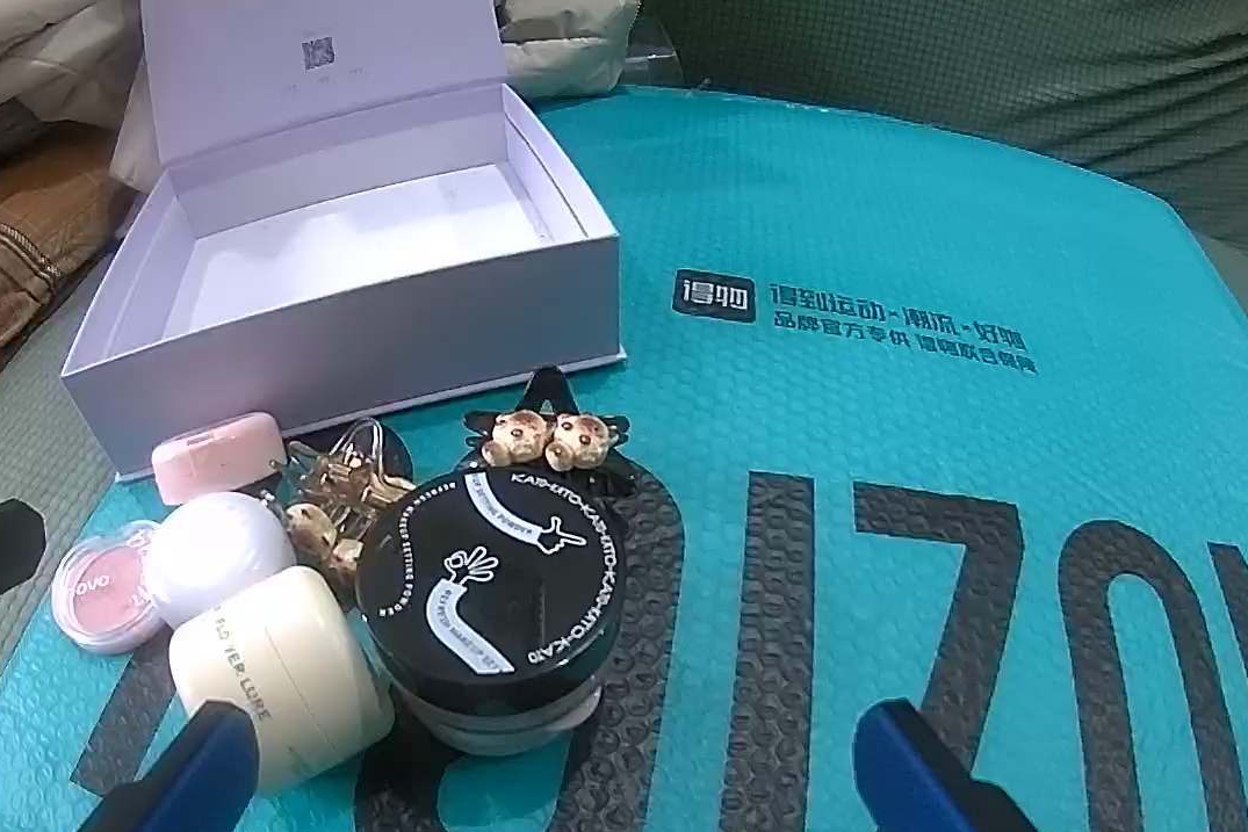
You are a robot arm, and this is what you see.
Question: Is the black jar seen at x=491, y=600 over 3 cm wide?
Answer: Yep

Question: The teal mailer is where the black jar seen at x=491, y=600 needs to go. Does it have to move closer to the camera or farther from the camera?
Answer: Farther

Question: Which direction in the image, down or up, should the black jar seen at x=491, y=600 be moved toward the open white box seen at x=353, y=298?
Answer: Up

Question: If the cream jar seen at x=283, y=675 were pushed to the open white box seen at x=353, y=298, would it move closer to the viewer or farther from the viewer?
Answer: Farther

